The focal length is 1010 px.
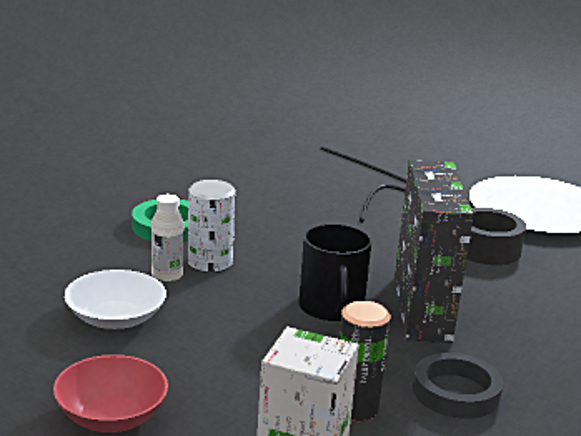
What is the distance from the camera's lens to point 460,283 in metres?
1.28

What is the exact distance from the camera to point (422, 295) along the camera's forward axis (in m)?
1.29

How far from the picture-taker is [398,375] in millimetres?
1241

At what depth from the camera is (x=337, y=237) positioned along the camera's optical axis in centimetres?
139.3

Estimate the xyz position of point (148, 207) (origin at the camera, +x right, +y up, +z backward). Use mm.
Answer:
(-224, 17, -1585)

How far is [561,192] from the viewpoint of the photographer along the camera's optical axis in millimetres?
1770

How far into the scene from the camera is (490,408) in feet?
3.86

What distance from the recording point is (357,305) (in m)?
1.12

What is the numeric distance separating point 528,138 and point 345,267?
0.87 m

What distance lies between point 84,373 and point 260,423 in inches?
12.19

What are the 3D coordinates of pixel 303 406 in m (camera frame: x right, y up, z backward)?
(0.012, -0.169, -0.898)

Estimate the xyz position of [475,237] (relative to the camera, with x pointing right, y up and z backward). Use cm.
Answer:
(27.4, -2.9, -151.9)

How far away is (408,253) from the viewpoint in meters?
1.34

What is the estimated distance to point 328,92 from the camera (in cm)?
224.3
